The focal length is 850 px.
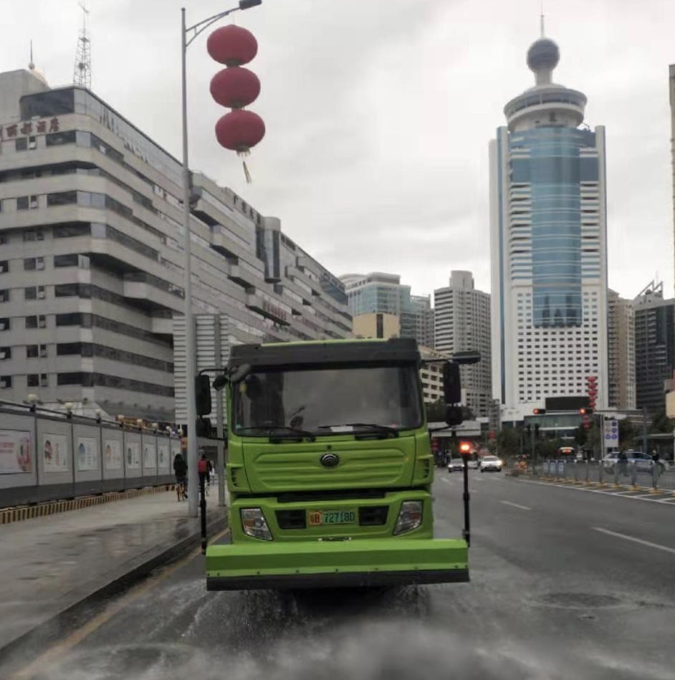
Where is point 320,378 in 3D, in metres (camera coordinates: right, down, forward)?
(-0.16, 0.36, 7.98)

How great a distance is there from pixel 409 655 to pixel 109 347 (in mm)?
71546

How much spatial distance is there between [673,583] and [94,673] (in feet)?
19.9

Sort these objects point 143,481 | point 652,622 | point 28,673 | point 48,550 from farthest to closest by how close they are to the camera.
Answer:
point 143,481 > point 48,550 > point 652,622 > point 28,673

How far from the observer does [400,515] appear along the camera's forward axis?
766 cm

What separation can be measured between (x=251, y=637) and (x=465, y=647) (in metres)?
1.72

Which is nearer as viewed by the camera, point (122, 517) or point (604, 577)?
point (604, 577)

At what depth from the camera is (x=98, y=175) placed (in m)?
73.0

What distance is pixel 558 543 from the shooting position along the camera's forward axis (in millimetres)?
12844

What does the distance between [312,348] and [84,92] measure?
71808 mm

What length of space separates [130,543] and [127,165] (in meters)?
69.1

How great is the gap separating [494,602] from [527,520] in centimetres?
955

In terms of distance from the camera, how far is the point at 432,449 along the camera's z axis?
8250 millimetres

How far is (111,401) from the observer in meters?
73.8

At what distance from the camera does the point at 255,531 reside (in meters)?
7.71

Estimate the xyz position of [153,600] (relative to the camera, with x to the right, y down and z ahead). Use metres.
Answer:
(-1.89, 2.68, 8.73)

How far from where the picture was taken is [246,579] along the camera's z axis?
7227mm

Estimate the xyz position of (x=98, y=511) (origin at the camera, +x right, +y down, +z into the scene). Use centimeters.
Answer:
(-654, 469, 2320)

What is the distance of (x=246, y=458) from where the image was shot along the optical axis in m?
7.80

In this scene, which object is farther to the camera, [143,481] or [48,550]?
[143,481]

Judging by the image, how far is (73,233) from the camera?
72812 millimetres

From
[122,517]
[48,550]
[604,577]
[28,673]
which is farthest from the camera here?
[122,517]

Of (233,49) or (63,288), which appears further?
(63,288)
